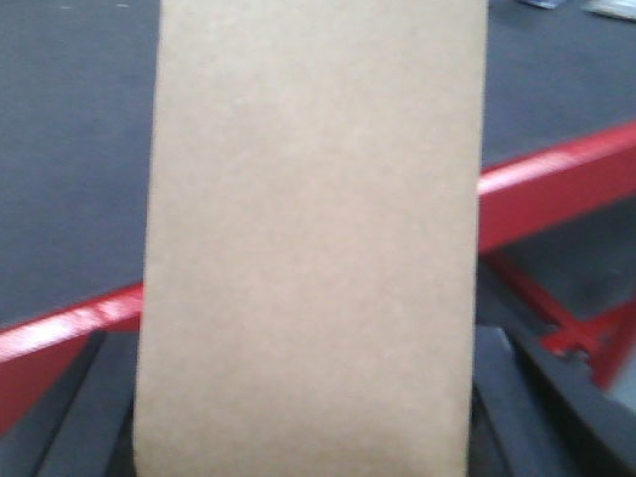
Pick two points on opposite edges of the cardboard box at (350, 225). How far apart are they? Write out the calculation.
Physical size ≈ 4.7 cm
Opposite edges: (147, 217), (477, 231)
Size in pixels = √((477 − 147)² + (231 − 217)²) = 330 px
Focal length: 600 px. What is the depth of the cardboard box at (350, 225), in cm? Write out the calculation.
Distance from the camera = focal length × physical size / size in pixels = 600 × 4.7 / 330 = 8.5 cm
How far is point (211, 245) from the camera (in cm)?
8.3
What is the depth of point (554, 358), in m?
0.10
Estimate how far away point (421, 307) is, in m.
0.08
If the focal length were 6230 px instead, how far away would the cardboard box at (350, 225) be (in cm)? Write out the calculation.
Distance from the camera = focal length × physical size / size in pixels = 6230 × 4.7 / 330 = 88.7 cm
